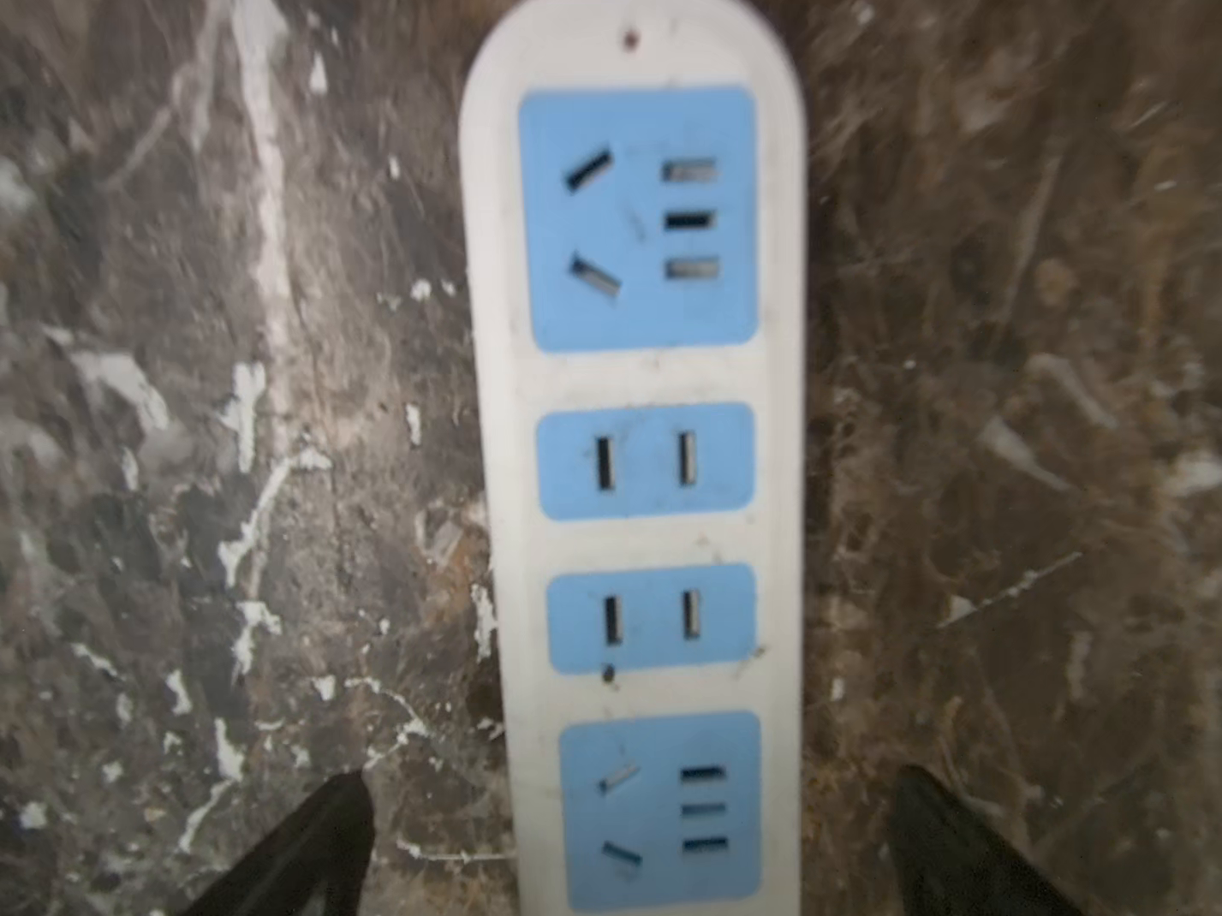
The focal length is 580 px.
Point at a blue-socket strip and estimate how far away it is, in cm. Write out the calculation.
Location: (637, 164)
Opposite edges: (527, 222), (756, 216)
Span in pixels = √((756 - 527)² + (222 - 216)²) = 229 px
Real span ≈ 3.3 cm
Depth = focal length × real span / span in pixels = 580 × 3.3 / 229 = 8.4 cm
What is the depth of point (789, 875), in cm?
10.1
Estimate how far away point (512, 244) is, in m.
0.08
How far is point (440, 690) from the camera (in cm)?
12.3
